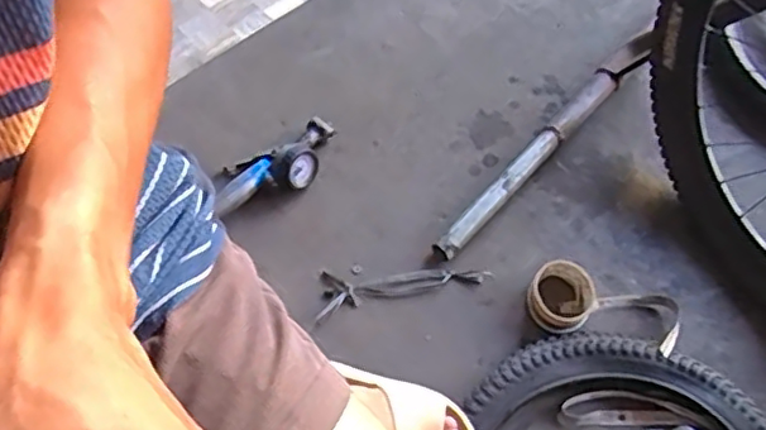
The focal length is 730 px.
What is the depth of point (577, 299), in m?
0.97
